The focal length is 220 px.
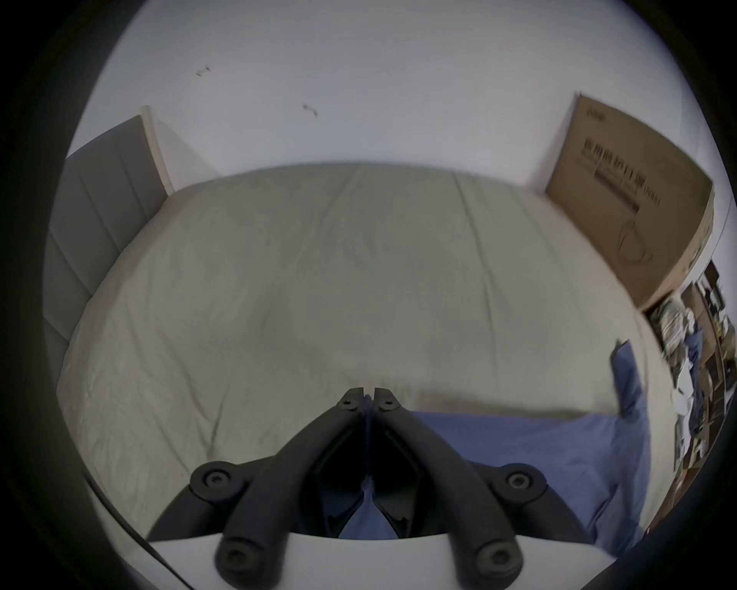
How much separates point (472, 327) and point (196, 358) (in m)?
0.331

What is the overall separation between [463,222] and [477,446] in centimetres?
38.1

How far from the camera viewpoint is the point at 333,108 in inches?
18.18

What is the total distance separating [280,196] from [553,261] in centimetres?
61.0

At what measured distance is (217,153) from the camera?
50.4 centimetres

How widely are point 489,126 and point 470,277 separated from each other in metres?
0.599

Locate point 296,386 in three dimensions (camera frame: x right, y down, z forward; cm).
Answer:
(-7.1, 8.8, 19.2)

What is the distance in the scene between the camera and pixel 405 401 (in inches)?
7.48

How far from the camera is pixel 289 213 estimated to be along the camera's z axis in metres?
0.378

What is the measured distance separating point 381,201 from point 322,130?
0.353m

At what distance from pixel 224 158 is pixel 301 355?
732mm

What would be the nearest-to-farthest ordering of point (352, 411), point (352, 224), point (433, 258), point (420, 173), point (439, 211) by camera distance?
point (352, 411), point (433, 258), point (352, 224), point (439, 211), point (420, 173)

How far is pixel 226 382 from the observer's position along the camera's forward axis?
7.25 inches

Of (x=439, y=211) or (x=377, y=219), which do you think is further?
(x=439, y=211)

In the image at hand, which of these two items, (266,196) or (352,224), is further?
(266,196)

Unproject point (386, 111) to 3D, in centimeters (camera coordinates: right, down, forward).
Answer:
(5.0, -52.9, 47.7)

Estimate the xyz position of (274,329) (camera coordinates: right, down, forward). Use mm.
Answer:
(-106, 38, 228)

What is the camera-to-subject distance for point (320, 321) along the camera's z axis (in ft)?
0.783

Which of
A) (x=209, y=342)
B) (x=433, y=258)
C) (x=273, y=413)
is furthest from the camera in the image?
(x=433, y=258)

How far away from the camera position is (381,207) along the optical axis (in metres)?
0.402

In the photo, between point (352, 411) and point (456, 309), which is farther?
point (456, 309)

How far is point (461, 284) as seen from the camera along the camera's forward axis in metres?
0.286

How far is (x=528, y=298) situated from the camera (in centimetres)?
27.9
